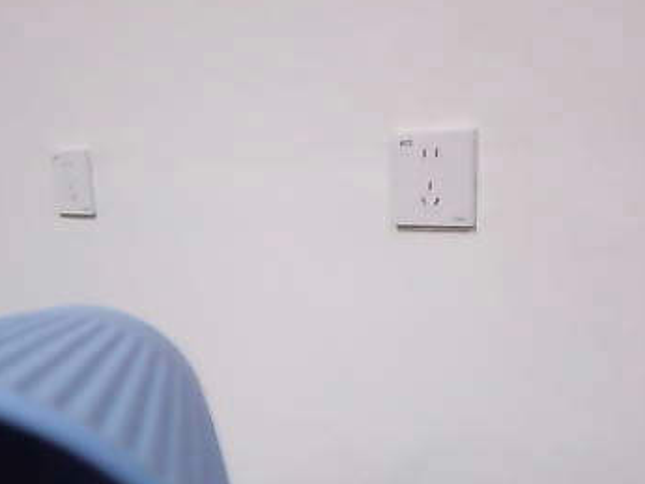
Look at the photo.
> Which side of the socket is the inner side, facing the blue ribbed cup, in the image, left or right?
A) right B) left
B
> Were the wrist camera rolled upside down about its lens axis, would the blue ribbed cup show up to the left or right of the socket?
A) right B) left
A
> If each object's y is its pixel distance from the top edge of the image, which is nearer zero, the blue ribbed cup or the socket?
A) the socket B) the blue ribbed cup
A
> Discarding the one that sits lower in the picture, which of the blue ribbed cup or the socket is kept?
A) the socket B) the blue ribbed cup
A
